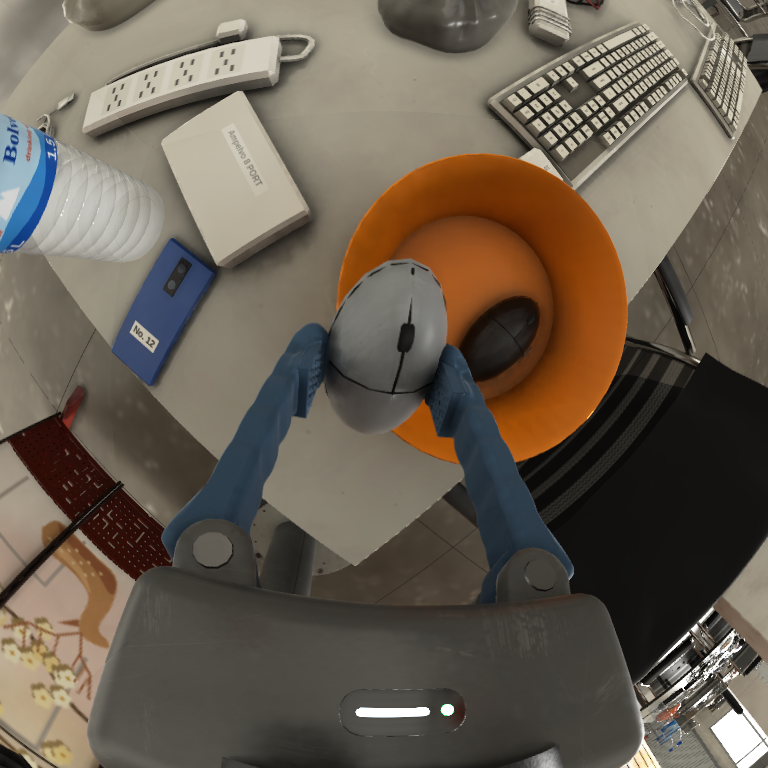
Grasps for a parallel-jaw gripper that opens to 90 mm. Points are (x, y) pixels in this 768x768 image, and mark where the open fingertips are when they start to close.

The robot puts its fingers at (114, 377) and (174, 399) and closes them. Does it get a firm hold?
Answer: No

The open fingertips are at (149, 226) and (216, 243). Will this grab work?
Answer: No

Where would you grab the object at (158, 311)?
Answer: [[131, 301], [185, 339]]

